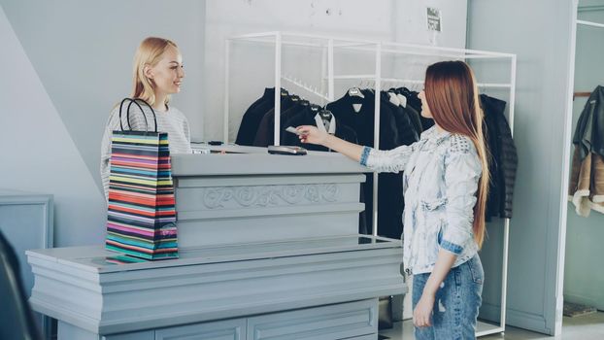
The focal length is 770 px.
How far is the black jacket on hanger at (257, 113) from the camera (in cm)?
426.2
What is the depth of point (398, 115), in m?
4.512
